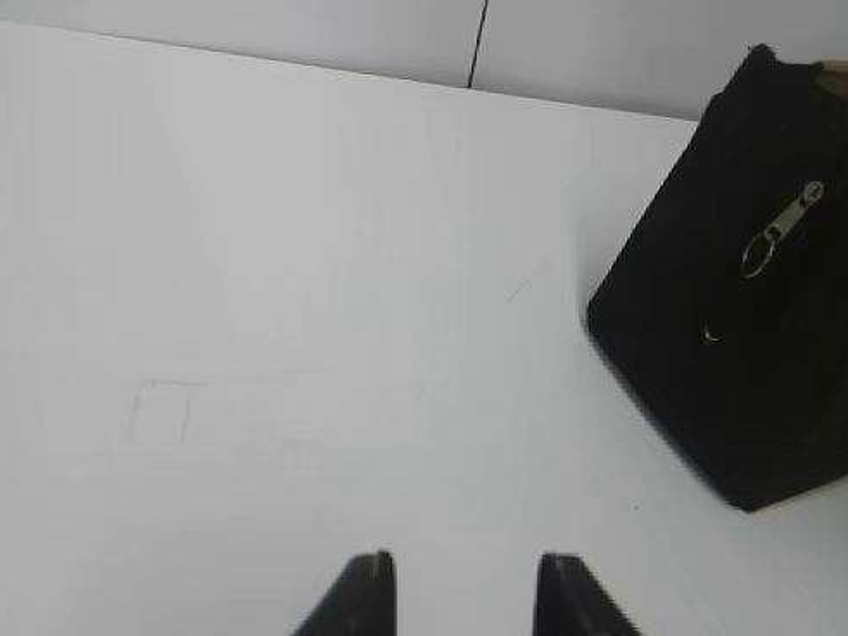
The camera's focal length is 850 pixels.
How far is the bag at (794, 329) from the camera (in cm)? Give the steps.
Actual span ≈ 20.1 cm
Endpoints: (794, 66), (794, 493)
Span in the image = 493 - 66 = 427 px
Distance from the camera = focal length × actual span / span in the image = 850 × 20.1 / 427 = 40.0 cm
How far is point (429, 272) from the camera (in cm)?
54.2
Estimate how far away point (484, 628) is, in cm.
37.9
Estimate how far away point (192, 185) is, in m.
0.560
